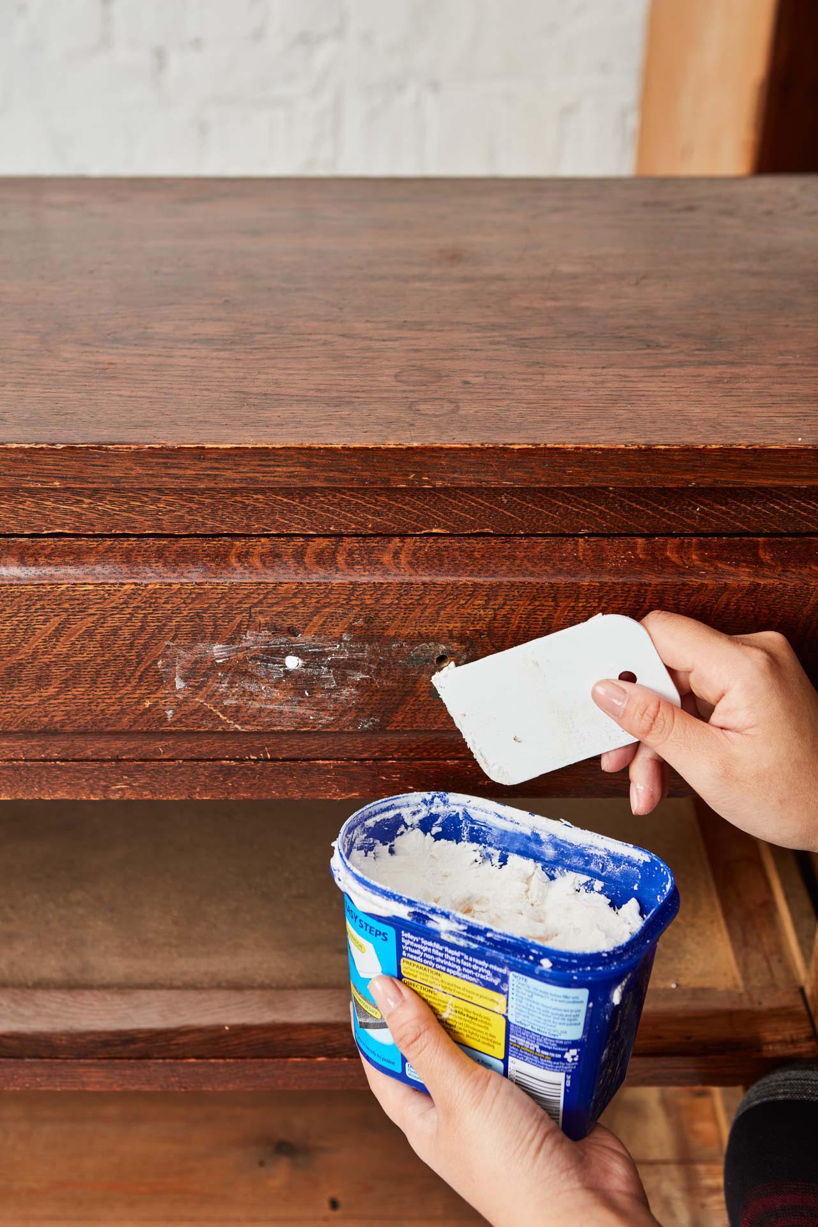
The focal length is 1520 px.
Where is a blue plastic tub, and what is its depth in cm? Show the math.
Location: (501, 969)
Endpoints: (340, 834), (632, 1048)
Apparent size = √((632 − 340)² + (1048 − 834)²) = 362 px
Actual size ≈ 14.3 cm
Depth = focal length × actual size / apparent size = 1520 × 14.3 / 362 = 60.0 cm
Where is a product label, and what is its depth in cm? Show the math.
Location: (470, 1010)
Endpoints: (349, 953), (580, 1061)
Apparent size = √((580 − 349)² + (1061 − 953)²) = 255 px
Actual size ≈ 10.1 cm
Depth = focal length × actual size / apparent size = 1520 × 10.1 / 255 = 60.2 cm
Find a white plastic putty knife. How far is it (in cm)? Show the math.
Location: (549, 697)
Endpoints: (461, 732), (655, 650)
Apparent size = √((655 − 461)² + (732 − 650)²) = 211 px
Actual size ≈ 8.7 cm
Depth = focal length × actual size / apparent size = 1520 × 8.7 / 211 = 62.7 cm
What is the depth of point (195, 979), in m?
0.78
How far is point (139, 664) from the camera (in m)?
0.63
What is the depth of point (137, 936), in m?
0.81
